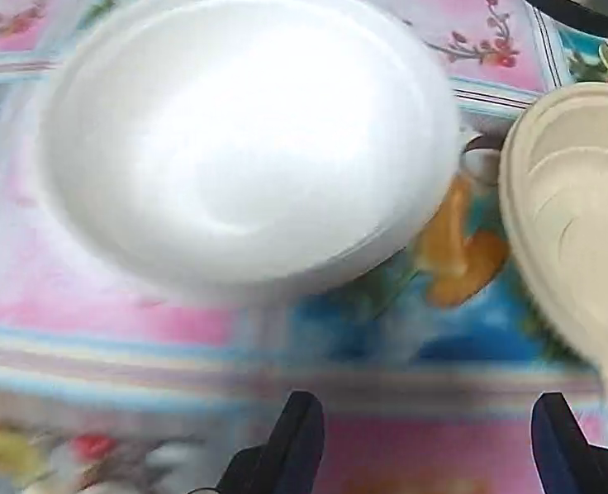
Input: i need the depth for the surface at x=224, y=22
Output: Roughly 7.8 inches.
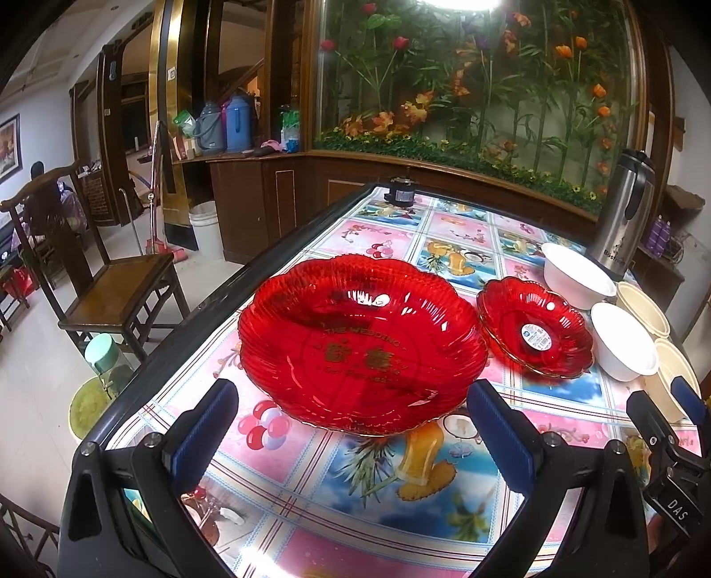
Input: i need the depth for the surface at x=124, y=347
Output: Roughly 25.7 inches.
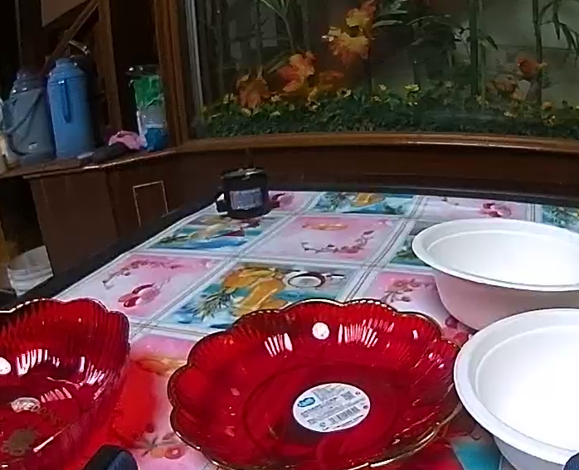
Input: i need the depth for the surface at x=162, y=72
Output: Roughly 58.1 inches.
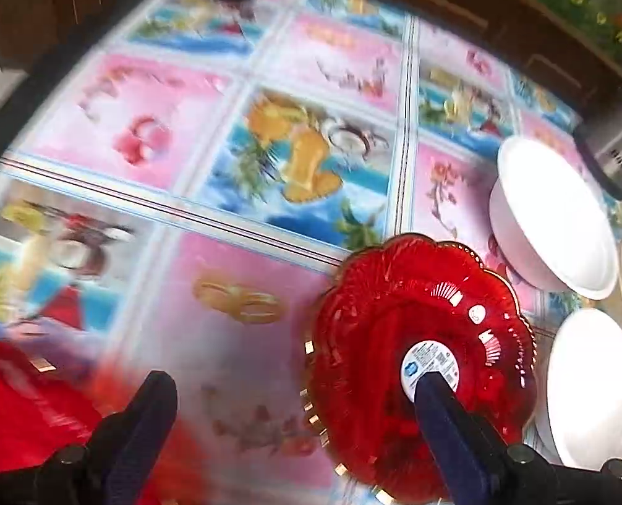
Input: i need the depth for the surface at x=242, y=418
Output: Roughly 7.1 inches.
